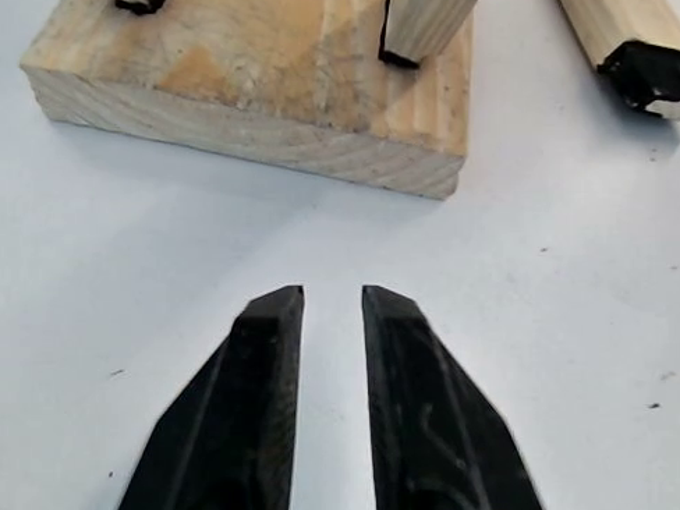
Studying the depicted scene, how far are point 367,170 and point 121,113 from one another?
0.083 metres

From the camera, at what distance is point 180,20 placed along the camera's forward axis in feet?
0.457

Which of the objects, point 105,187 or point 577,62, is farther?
point 577,62

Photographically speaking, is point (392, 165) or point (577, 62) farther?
point (577, 62)

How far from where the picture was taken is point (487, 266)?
0.469ft

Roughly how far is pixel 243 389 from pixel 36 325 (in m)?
0.092

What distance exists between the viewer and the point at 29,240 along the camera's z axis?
128mm

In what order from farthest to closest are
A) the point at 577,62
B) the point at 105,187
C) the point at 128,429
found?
the point at 577,62, the point at 105,187, the point at 128,429

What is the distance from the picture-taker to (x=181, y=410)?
2.42 inches

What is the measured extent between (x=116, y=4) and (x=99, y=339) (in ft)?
0.358

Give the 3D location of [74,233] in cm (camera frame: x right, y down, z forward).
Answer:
(-8.4, -0.7, 13.0)

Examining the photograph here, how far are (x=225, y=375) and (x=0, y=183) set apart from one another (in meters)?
0.124

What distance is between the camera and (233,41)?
13.8 cm

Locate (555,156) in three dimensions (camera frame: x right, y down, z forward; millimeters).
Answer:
(82, -38, 166)

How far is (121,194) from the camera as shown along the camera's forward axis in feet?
0.448

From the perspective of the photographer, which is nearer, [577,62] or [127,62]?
[127,62]

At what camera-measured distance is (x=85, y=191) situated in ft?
0.445

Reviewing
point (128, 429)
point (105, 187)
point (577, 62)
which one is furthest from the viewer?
point (577, 62)

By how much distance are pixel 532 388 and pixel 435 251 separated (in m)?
0.050

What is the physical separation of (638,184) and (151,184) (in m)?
0.178

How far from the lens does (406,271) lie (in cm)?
13.8

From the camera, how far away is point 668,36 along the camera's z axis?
0.170m

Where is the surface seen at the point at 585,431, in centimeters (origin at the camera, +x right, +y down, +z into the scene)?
(7.1, 5.1, 12.5)
